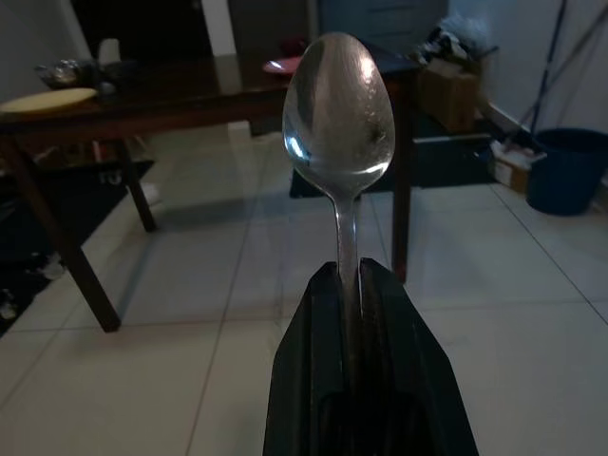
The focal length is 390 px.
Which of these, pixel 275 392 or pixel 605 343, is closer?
pixel 275 392

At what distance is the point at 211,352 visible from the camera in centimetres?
108.7

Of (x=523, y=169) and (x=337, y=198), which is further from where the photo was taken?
(x=523, y=169)

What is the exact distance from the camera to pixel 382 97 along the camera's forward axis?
12.2 centimetres

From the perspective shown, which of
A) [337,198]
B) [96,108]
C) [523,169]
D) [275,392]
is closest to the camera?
[275,392]

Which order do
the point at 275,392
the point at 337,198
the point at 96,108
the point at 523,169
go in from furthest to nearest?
the point at 523,169
the point at 96,108
the point at 337,198
the point at 275,392

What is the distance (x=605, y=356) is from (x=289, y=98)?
1.145 m

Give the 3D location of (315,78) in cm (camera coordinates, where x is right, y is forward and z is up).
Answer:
(0.5, 12.2, 4.5)

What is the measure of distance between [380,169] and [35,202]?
3.513 feet

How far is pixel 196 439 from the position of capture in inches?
34.90

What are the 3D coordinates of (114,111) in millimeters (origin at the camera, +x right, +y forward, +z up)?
(-418, 867, 248)

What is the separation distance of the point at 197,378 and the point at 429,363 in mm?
1071

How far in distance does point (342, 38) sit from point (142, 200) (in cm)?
166.0

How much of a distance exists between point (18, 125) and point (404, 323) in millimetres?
1050

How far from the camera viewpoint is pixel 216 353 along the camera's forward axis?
3.546 ft

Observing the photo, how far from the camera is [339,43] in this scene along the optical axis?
0.399ft

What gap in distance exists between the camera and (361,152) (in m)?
0.117

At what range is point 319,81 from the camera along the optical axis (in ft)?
0.396

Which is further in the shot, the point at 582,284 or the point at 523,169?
the point at 523,169

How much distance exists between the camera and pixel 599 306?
1.060 m

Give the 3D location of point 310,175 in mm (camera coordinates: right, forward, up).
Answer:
(3, 121, 15)

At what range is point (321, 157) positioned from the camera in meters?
0.118

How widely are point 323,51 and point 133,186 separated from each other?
163.0 cm
